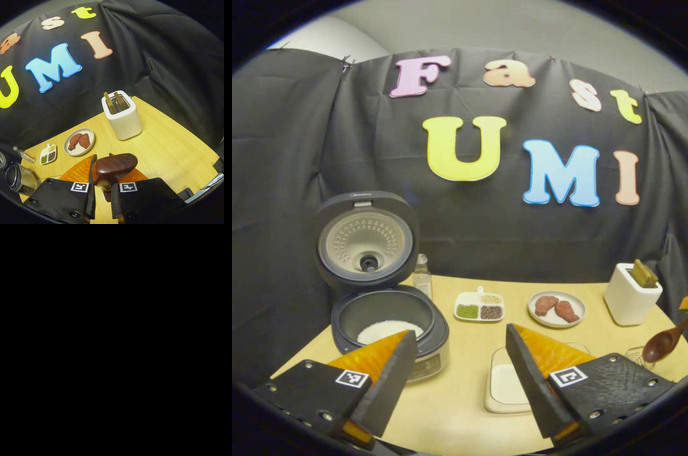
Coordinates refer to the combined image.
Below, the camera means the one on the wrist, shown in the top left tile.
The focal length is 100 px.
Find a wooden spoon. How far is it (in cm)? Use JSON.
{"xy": [115, 166], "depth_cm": 6.6}
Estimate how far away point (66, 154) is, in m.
0.501
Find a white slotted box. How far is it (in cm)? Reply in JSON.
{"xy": [122, 119], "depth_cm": 36.0}
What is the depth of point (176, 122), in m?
0.373
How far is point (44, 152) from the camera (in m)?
0.565
